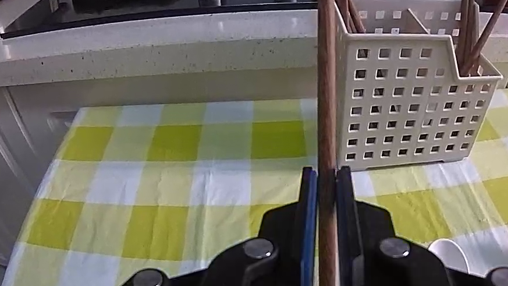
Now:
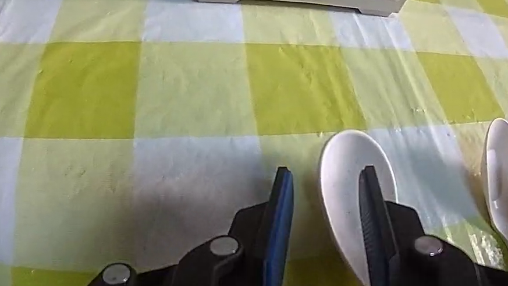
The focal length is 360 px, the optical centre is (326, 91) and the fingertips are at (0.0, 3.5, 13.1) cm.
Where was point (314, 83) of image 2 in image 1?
[419, 214]
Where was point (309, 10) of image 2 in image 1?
[411, 167]
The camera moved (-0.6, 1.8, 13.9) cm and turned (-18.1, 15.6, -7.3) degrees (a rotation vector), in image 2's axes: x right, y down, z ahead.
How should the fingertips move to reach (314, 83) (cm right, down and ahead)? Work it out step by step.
Same point in image 1: (419, 214)
Lens distortion: too large to triangulate
Depth: about 19.2 cm
Right of the camera = (x - centre x) * depth / focal length = (314 - 326) * 19.2 / 360 = -0.6 cm
Down from the camera = (y - centre y) * depth / focal length = (83 - 91) * 19.2 / 360 = -0.4 cm
Offset = (right, down, depth) - fingertips = (-0.6, -0.4, 19.2) - (0.0, 3.5, 13.1) = (-0.6, -3.9, 6.1) cm
Between the fingers? no
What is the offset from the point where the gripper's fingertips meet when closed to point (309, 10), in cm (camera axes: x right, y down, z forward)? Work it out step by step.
Same point in image 1: (411, 167)
Lens distortion: too large to triangulate
Depth: about 22.6 cm
Right of the camera = (x - centre x) * depth / focal length = (309 - 326) * 22.6 / 360 = -1.1 cm
Down from the camera = (y - centre y) * depth / focal length = (10 - 91) * 22.6 / 360 = -5.1 cm
Offset = (right, down, depth) - fingertips = (-1.1, -5.1, 22.6) - (0.0, 3.5, 13.1) = (-1.1, -8.6, 9.5) cm
Between the fingers? no
